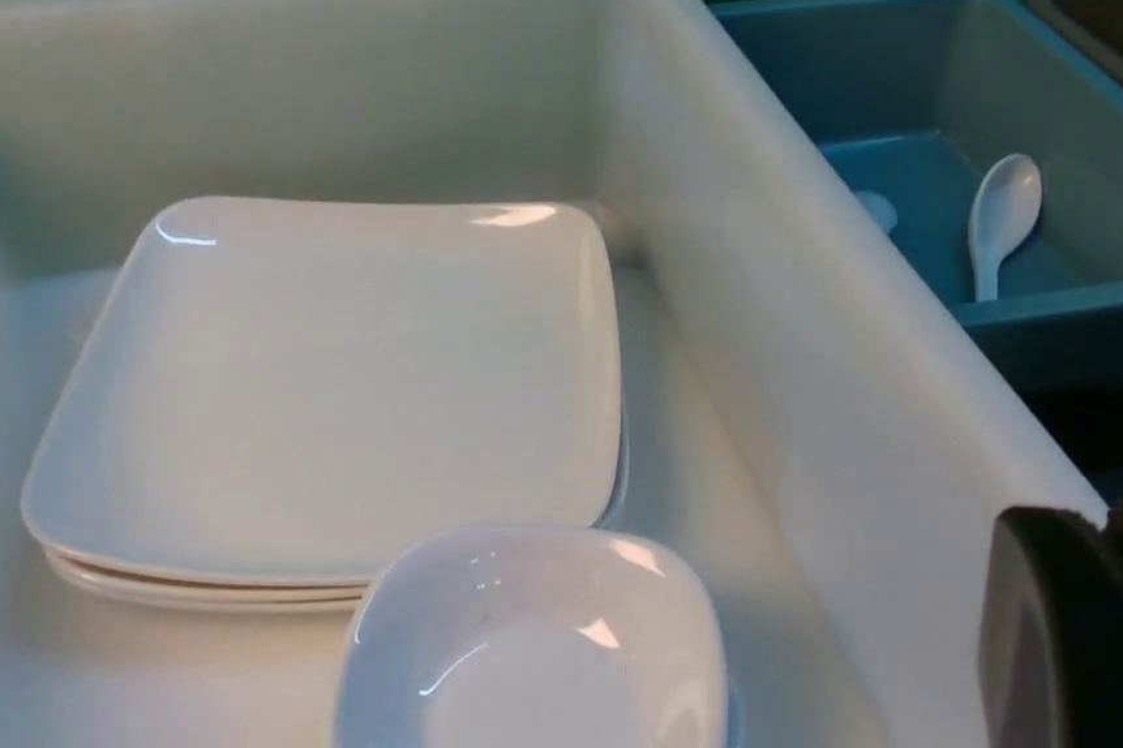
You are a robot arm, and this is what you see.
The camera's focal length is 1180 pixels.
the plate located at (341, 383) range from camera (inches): 21.6
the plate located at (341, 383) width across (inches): 9.6
